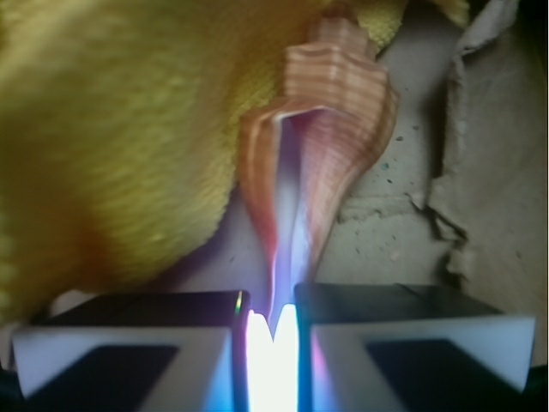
Input: Less than 130 millimetres between the lens and the shell seen at (322, 164)? (yes/no)
Output: Yes
Input: the camera and the surface at (316, 246) less than 110 millimetres apart? (yes/no)
Output: Yes
Input: Estimate how far the shell seen at (322, 164) lies from the surface at (433, 64) in the physical scene. No need to be exact.
Output: The distance is about 56 millimetres.
Input: What's the depth to the surface at (433, 64)? No need to be exact.
Output: 82 millimetres or so.
